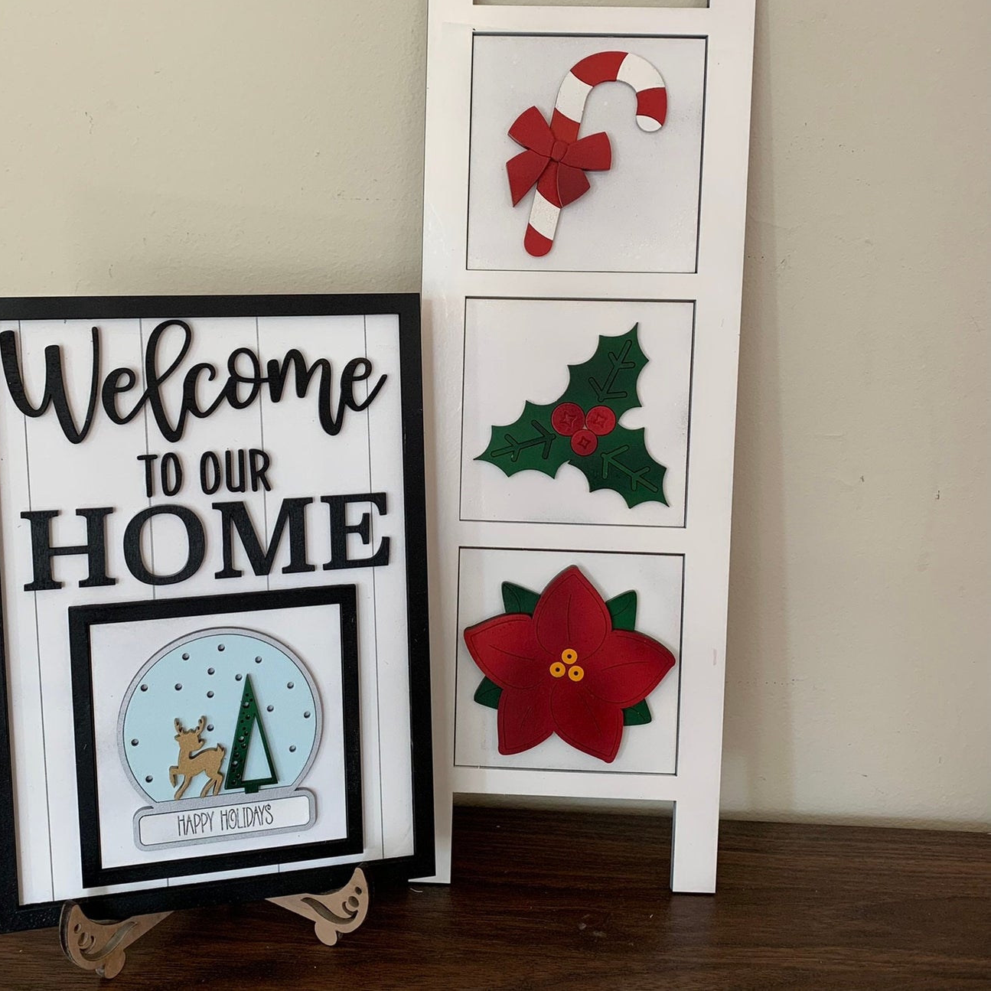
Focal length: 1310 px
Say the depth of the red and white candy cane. 581 mm
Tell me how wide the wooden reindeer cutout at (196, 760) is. 24 mm
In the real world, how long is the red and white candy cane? 98 mm
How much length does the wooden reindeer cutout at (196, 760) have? 34 mm
